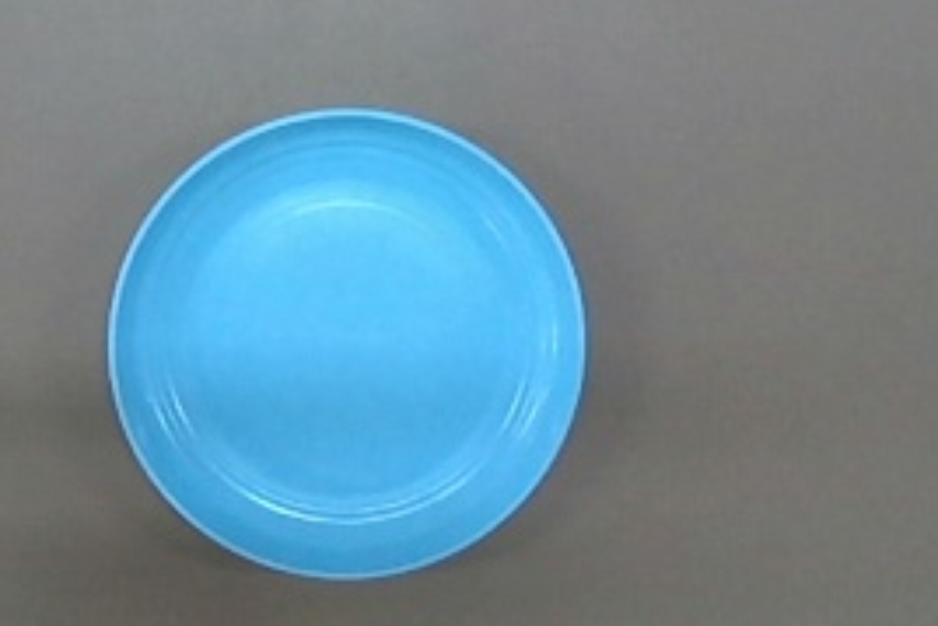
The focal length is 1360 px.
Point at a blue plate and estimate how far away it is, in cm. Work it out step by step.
Location: (348, 316)
Edges: (110, 342), (582, 342)
Apparent size = 582 − 110 = 472 px
True size ≈ 19.7 cm
Depth = focal length × true size / apparent size = 1360 × 19.7 / 472 = 56.8 cm
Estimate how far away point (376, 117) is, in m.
0.555
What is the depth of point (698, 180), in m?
0.592
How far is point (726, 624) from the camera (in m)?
0.605
